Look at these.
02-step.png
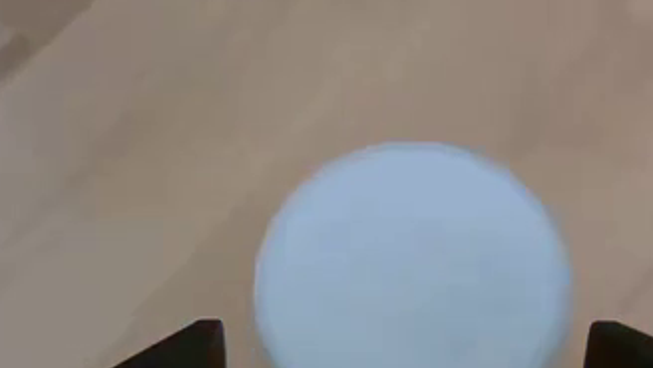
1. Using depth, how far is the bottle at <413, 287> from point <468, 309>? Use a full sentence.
The distance separating the bottle at <413, 287> and point <468, 309> is roughly 0.8cm.
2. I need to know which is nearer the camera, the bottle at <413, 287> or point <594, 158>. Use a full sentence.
Looking at the bottle at <413, 287> and point <594, 158>, what sits nearer the lens is the bottle at <413, 287>.
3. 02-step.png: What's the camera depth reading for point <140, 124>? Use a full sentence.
The estimated depth of point <140, 124> from the camera is 19.2cm.
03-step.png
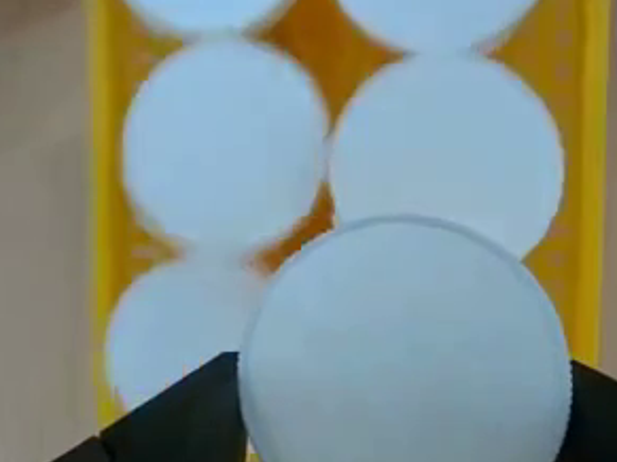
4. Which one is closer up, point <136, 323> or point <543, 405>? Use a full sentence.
When point <136, 323> and point <543, 405> are compared by distance to the camera, the closer is point <543, 405>.
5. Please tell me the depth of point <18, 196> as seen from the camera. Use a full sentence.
The z-distance from the camera to point <18, 196> is 24.3cm.
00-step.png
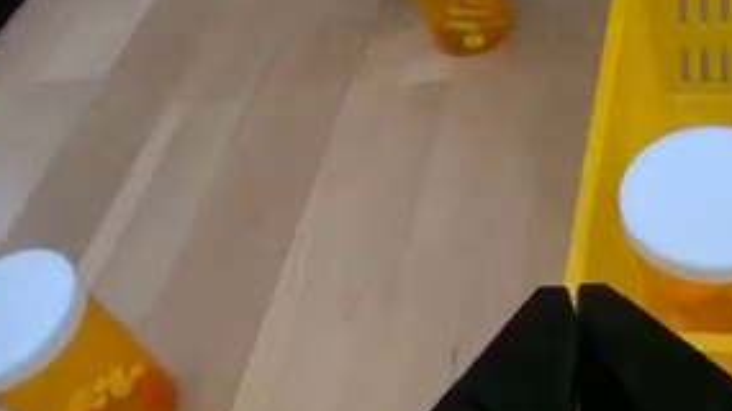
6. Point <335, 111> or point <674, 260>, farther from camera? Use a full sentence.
Depth comparison of point <335, 111> and point <674, 260>: the farther is point <335, 111>.
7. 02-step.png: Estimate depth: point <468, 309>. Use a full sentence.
Looking through the camera, point <468, 309> is about 8.9cm away.
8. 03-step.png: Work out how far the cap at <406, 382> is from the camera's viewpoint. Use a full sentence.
The camera depth at the cap at <406, 382> is 8.5cm.
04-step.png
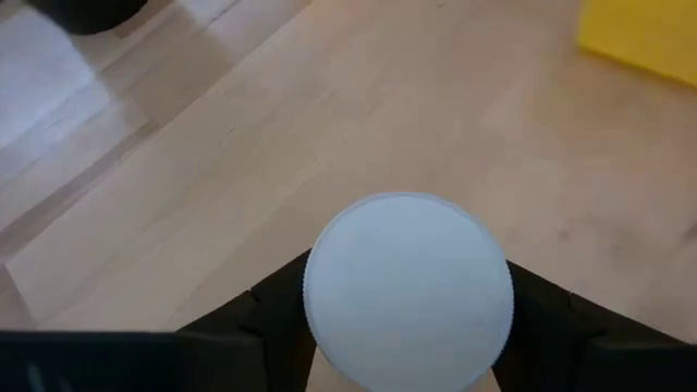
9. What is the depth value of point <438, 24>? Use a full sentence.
From where the picture was taken, point <438, 24> is about 21.2cm away.
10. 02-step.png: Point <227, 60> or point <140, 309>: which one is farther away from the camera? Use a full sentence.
As for point <227, 60> and point <140, 309>, the farther away is point <227, 60>.
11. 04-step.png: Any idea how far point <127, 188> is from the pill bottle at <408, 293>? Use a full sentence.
Point <127, 188> and the pill bottle at <408, 293> sit about 17.8cm from each other.
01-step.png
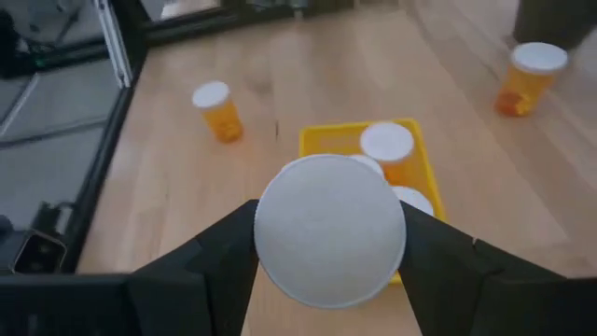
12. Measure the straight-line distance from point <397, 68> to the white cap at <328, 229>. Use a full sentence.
distance from point <397, 68> to the white cap at <328, 229> is roughly 39.2cm
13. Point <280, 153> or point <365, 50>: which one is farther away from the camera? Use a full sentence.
Comparing point <280, 153> with point <365, 50>, the object at greater depth is point <365, 50>.
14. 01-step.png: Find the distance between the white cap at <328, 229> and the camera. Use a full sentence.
Seen from the camera, the white cap at <328, 229> lies at a depth of 9.2cm.
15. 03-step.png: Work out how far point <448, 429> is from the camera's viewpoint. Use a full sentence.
The camera is separated from point <448, 429> by 8.4cm.
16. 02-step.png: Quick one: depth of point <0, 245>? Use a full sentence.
Point <0, 245> lies at roughly 18.0cm from the camera.
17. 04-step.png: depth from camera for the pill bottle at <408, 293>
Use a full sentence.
The pill bottle at <408, 293> is at a depth of 7.0cm.
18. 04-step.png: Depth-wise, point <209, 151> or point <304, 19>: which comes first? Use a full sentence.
In the comparison between point <209, 151> and point <304, 19>, the closer to the camera is point <209, 151>.
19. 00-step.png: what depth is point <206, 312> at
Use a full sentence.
The range from the camera to point <206, 312> is 30.9cm.
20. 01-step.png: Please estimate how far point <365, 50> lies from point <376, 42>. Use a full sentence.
A straight line from point <365, 50> to point <376, 42> would be 2.7cm long.
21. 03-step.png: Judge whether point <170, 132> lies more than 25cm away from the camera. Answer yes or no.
no
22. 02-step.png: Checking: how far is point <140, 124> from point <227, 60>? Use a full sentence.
Point <140, 124> and point <227, 60> are 3.2cm apart.
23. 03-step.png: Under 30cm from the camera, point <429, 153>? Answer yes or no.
yes
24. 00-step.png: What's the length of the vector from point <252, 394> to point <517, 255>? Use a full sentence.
Point <252, 394> and point <517, 255> are 9.9cm apart.
